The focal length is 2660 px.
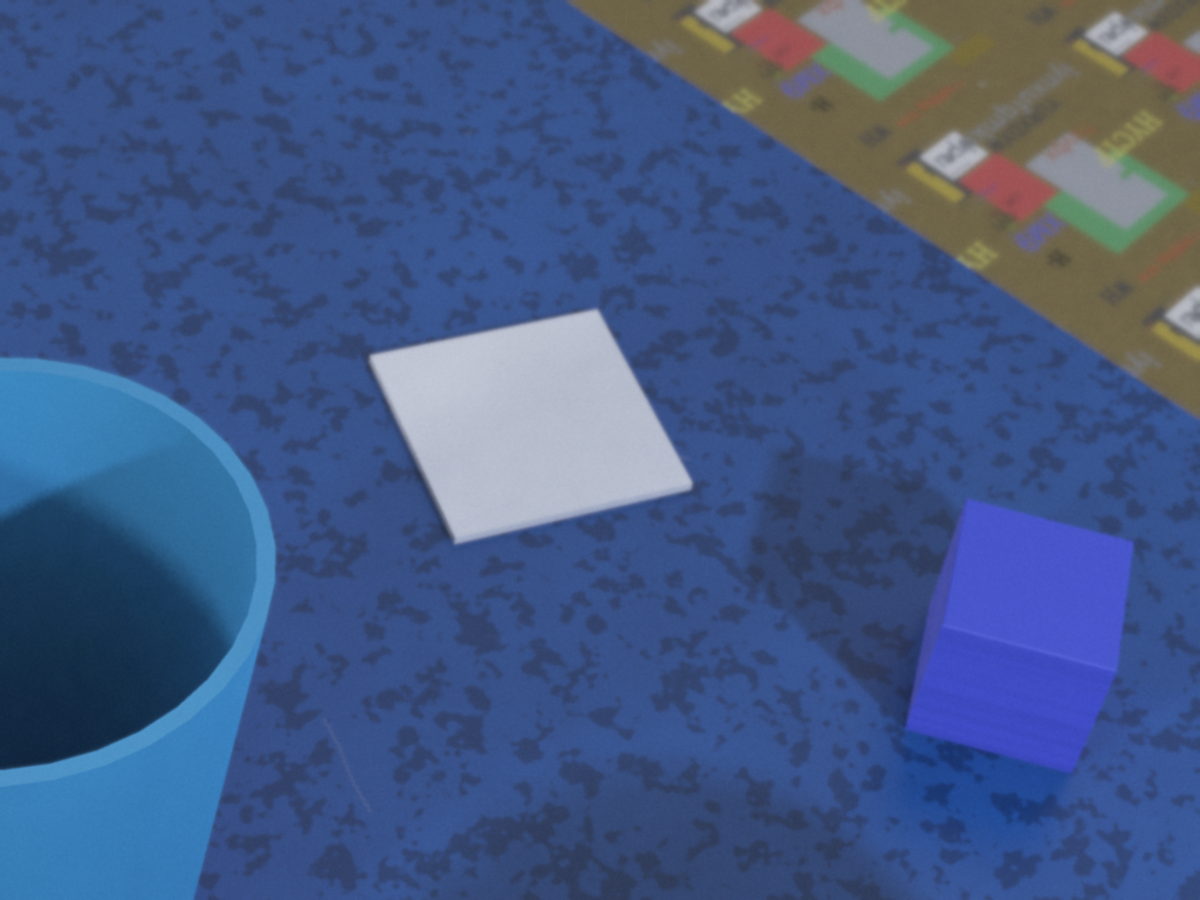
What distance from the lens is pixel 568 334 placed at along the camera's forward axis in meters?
0.616

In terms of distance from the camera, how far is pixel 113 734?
0.502m

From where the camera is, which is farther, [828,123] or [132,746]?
[828,123]

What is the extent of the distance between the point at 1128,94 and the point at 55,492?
1570 mm

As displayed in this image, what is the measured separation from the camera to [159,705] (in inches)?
19.23

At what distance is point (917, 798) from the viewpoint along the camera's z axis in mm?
543

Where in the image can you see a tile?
(528,425)

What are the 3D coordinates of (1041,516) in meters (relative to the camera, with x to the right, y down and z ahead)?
(0.100, 0.015, 0.600)

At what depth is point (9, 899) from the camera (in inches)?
16.74

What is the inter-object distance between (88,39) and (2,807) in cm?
31.4

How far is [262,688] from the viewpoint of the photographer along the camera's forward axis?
0.541m

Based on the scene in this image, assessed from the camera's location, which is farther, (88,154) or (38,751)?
(88,154)

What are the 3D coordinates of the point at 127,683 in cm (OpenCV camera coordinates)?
(-8.8, 4.3, 49.2)

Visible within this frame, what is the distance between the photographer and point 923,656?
0.556 m

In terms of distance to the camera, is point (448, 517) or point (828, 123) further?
point (828, 123)

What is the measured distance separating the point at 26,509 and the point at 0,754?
0.063 m

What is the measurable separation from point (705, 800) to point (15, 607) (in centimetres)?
14.4

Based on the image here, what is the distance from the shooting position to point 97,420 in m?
0.455
